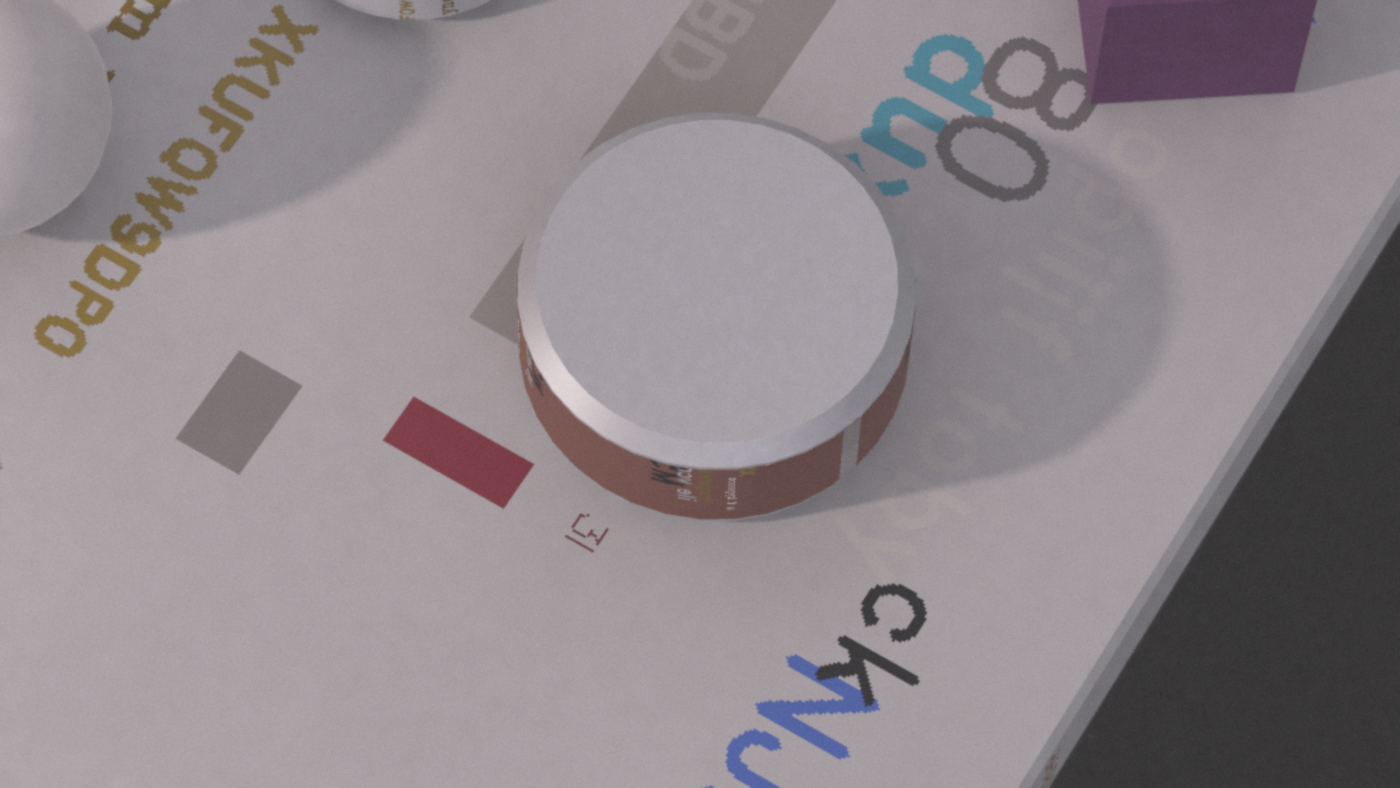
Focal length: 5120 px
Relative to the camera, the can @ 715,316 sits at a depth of 108.4 centimetres.
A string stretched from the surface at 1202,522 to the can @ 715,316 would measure 12.0 centimetres.
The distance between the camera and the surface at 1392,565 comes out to 186.0 centimetres.
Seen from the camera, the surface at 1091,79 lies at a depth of 114.1 centimetres.
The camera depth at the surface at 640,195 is 109.6 centimetres.
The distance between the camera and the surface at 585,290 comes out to 108.6 centimetres.
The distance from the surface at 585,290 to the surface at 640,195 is 2.6 centimetres.
